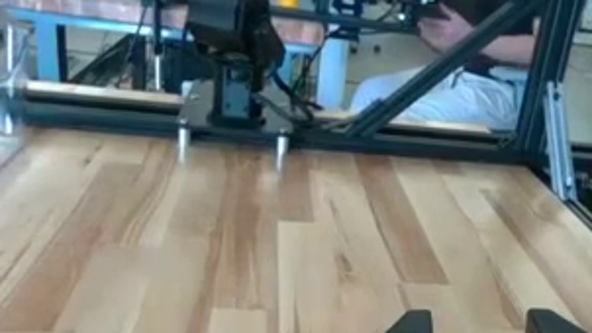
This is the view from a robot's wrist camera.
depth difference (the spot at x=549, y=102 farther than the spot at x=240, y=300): 11.8 inches
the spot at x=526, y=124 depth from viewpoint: 30.6 inches
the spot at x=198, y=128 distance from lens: 29.5 inches
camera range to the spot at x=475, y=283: 19.4 inches
